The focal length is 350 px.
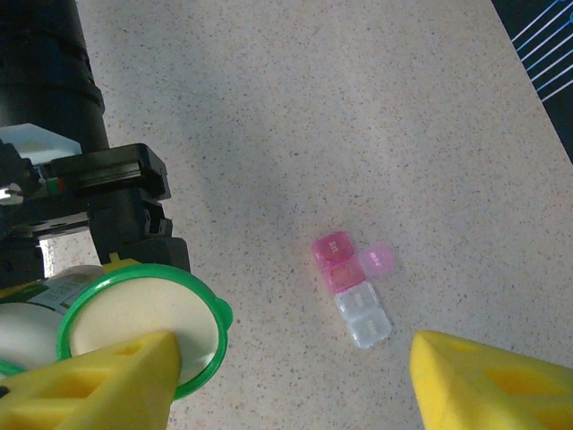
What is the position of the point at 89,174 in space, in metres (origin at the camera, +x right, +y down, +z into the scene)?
(-0.075, -0.017, 0.133)

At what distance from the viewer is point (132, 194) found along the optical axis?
0.446ft

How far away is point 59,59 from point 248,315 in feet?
0.866

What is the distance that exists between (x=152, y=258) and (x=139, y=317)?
0.163 ft

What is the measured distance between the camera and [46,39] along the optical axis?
14.6 cm

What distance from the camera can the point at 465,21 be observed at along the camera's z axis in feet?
1.774

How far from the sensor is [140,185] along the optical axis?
0.143 metres

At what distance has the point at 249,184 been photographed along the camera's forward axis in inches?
15.24

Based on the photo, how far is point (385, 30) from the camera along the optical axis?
49.9 centimetres

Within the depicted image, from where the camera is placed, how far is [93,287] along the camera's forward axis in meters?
0.086

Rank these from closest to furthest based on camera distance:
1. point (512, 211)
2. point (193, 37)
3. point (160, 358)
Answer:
1. point (160, 358)
2. point (193, 37)
3. point (512, 211)

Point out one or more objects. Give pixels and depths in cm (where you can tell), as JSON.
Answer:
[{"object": "bench", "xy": [295, 98], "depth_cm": 43.2}, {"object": "pink-and-clear box", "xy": [353, 289]}]

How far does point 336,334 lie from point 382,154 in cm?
22.4

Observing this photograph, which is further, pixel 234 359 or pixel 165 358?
pixel 234 359

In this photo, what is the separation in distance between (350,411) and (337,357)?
0.051m

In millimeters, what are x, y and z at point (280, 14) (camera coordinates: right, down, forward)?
(-10, -273, 466)

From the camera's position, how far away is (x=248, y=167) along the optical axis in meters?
0.392
